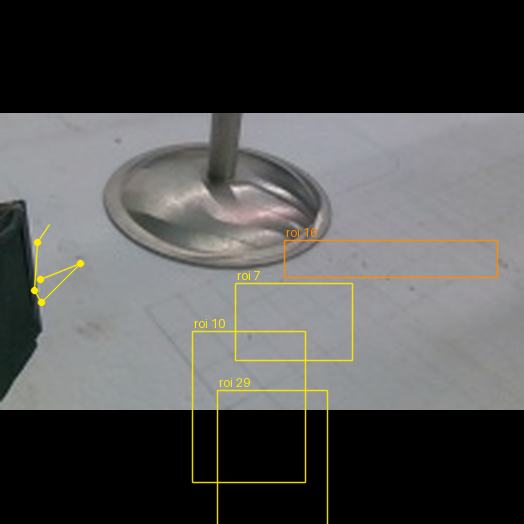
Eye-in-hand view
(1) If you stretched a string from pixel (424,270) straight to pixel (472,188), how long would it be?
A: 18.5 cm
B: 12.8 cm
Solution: B
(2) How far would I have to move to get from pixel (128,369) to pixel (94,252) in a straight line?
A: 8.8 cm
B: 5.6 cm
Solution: A
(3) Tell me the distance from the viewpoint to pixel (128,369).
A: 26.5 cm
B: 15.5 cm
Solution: A
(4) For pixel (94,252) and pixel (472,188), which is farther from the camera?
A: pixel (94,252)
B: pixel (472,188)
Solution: B
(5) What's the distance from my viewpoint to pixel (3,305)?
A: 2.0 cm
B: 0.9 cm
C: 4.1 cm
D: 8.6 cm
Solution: D
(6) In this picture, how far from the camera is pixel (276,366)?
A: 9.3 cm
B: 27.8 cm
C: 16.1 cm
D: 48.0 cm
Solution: B
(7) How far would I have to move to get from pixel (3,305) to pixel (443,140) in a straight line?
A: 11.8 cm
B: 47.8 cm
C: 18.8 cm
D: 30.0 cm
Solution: B
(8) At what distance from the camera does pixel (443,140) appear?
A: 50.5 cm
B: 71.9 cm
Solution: A
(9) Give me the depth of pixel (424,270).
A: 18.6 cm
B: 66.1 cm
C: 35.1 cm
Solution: C
